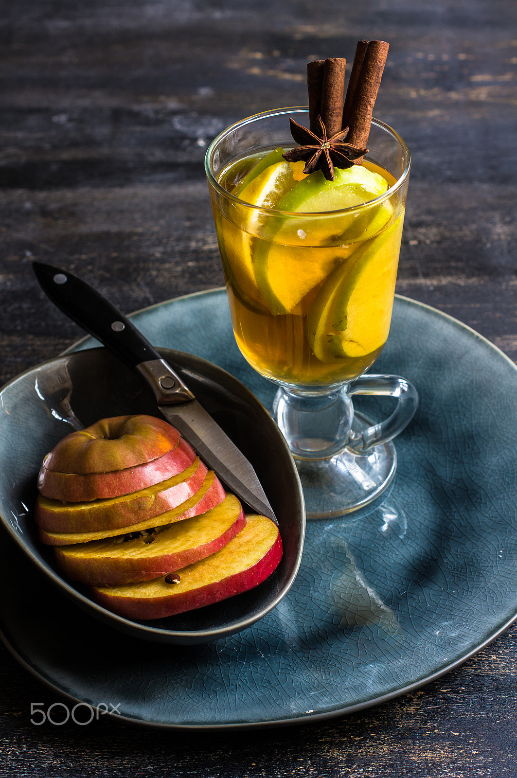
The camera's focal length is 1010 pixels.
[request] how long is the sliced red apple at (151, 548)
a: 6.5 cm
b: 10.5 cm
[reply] a
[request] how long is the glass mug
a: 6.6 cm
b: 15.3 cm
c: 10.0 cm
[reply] b
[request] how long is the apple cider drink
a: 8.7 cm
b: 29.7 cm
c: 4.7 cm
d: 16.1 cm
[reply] a
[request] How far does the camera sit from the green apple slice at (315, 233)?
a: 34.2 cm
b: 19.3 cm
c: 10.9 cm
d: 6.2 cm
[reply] a
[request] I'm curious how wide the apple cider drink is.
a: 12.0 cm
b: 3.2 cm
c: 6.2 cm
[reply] c
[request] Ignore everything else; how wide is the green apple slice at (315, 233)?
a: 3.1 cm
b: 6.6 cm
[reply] a
